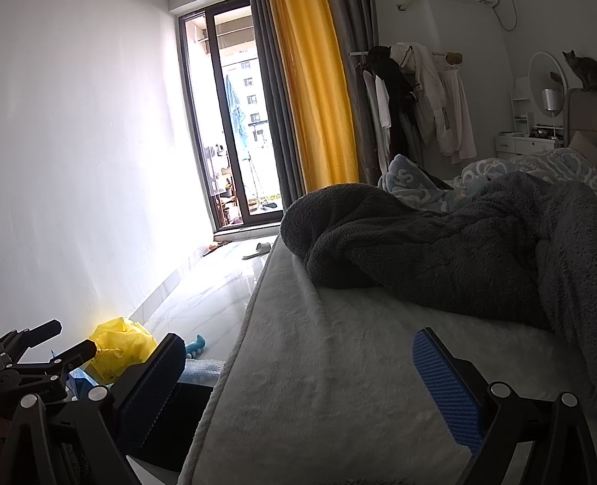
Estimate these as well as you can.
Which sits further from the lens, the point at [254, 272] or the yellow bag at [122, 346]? point at [254, 272]
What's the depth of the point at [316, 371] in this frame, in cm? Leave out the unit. 32
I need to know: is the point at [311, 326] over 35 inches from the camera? nope
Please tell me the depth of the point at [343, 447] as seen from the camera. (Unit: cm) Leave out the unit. 21
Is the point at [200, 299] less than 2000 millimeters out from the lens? yep
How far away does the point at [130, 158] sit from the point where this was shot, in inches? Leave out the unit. 56
